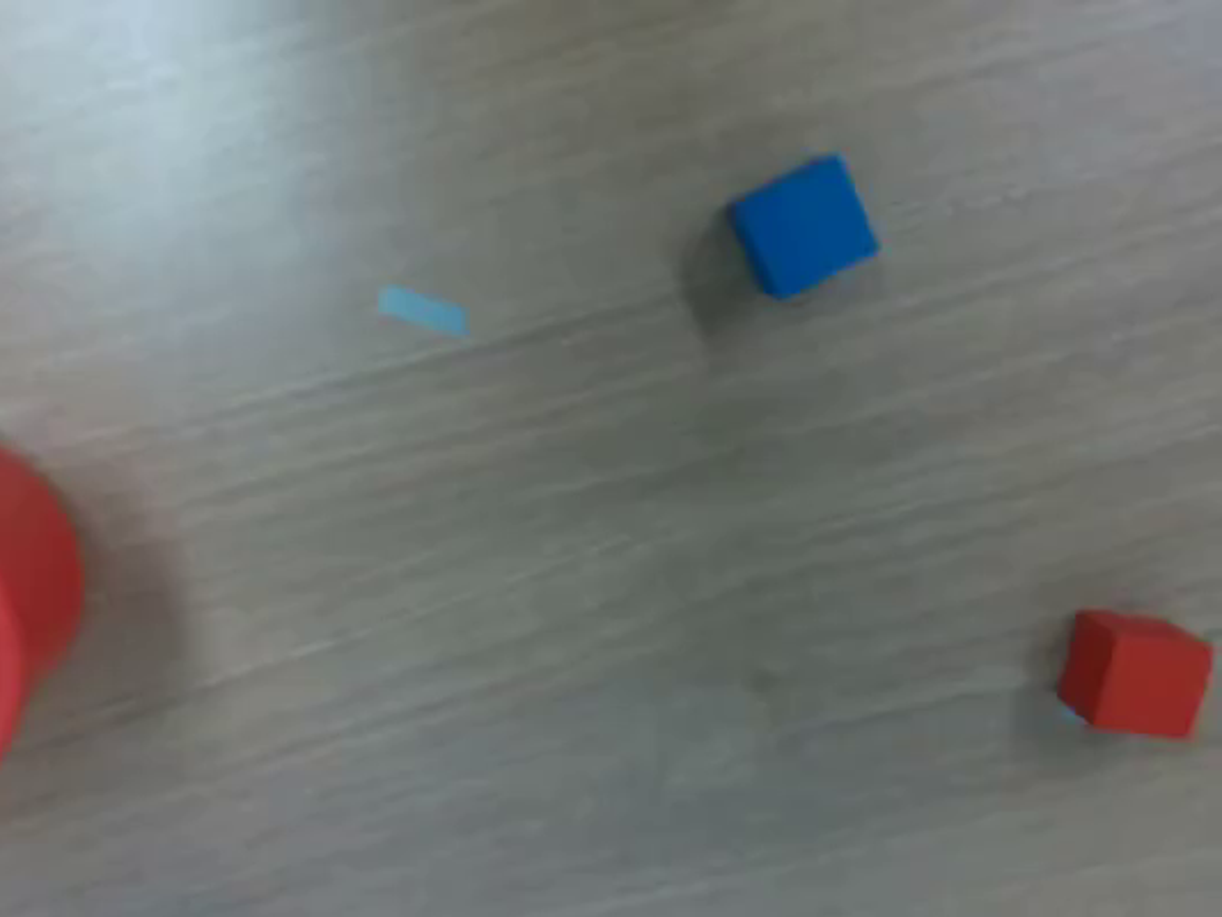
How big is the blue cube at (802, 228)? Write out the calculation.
Physical span: about 2.8 cm
Endpoints: (748, 256), (858, 201)
Span in the image = sqrt((858 - 748)^2 + (256 - 201)^2) = 123 px
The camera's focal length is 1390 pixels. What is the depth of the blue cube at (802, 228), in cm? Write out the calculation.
Distance from the camera = focal length * physical span / span in the image = 1390 * 2.8 / 123 = 31.6 cm
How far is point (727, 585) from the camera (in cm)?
38.2
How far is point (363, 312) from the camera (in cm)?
36.8
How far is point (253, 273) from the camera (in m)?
0.366
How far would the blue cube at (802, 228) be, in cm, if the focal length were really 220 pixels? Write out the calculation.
Distance from the camera = focal length * physical span / span in the image = 220 * 2.8 / 123 = 5.0 cm
